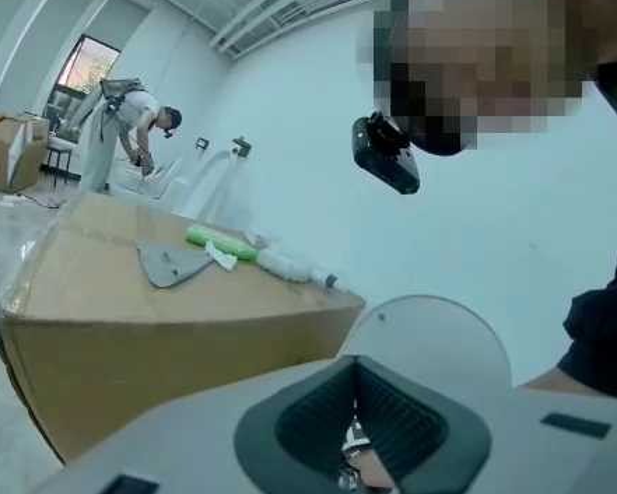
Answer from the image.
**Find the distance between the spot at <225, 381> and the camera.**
0.390m, roughly.

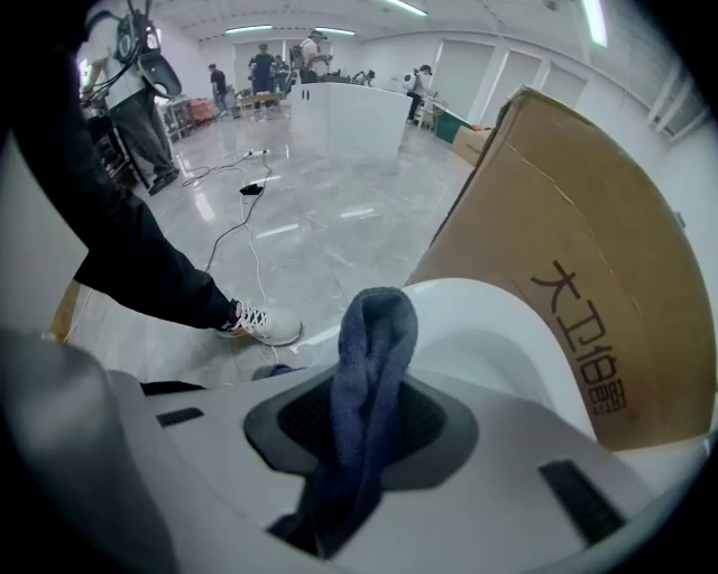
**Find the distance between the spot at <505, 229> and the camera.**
0.255m, roughly.

